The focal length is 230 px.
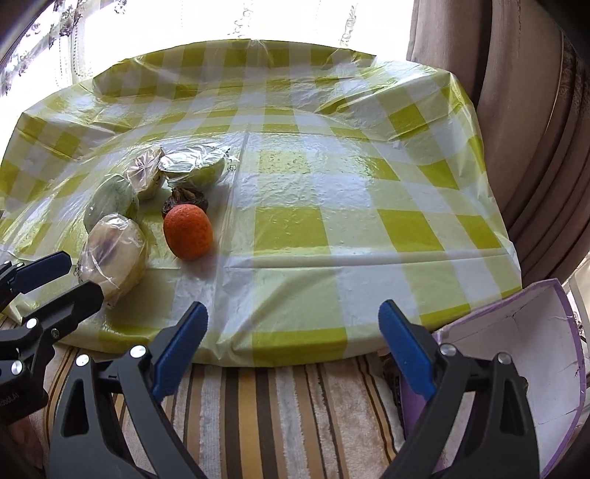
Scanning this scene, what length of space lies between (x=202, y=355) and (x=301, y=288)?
0.249 feet

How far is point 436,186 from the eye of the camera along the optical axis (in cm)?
25.7

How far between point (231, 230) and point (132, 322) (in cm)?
10.4

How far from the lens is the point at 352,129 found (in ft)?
1.168

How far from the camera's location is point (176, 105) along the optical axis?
15.84 inches

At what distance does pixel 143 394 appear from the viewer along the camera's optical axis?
0.148 ft

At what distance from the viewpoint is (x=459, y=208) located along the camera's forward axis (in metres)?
0.232

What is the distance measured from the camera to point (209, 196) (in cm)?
20.0

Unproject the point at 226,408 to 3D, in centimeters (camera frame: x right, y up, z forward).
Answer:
(-3.9, -9.6, 10.1)

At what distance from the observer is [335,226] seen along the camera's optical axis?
7.41 inches

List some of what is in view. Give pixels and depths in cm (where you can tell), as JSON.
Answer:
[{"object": "checked tablecloth", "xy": [332, 192], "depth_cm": 22.0}, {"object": "purple-edged open box", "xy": [535, 332]}]

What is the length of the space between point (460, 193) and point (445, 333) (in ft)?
0.769

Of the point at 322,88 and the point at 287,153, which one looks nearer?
the point at 287,153

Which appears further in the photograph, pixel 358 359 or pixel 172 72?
pixel 172 72

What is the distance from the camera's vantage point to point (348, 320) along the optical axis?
134 mm

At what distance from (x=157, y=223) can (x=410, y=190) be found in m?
0.272

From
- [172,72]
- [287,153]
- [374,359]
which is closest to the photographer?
[374,359]

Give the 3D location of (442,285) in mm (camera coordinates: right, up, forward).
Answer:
(121, -34, 155)
